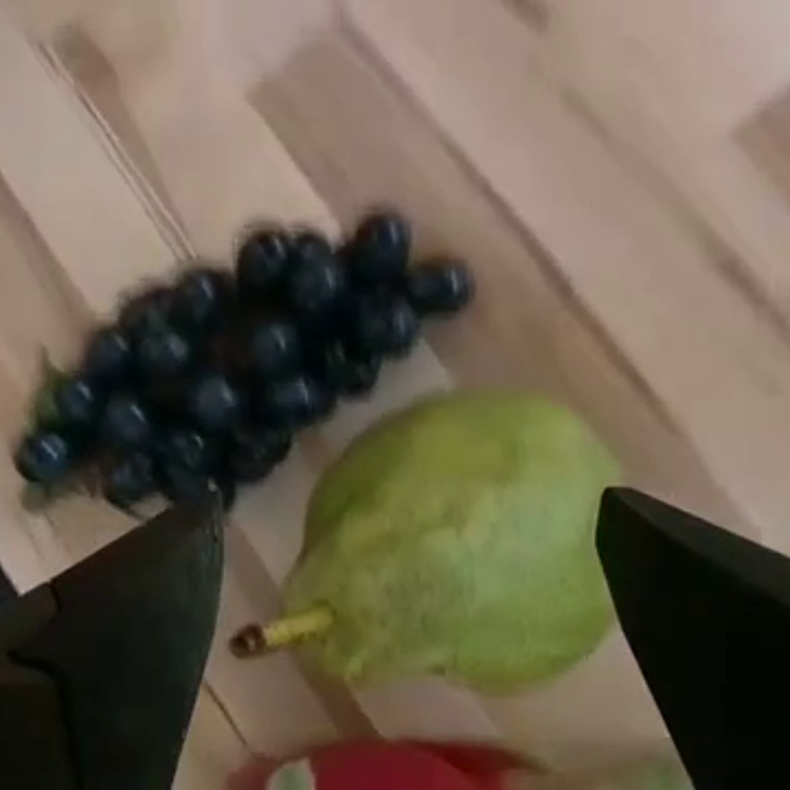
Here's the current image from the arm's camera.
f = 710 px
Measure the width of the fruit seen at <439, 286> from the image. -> 2 cm
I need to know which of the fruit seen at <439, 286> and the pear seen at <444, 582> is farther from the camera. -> the fruit
